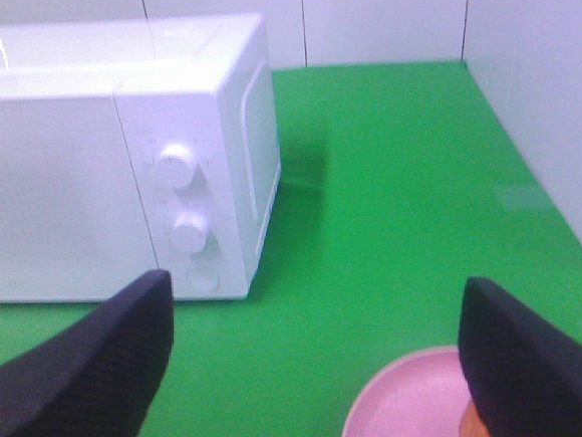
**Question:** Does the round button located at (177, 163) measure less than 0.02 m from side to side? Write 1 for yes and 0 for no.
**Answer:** 0

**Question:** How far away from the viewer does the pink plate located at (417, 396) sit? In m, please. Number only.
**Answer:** 0.451

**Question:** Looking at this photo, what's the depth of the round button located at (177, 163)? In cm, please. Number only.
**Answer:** 45.8

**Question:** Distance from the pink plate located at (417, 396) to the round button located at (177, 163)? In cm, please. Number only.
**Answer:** 30.1

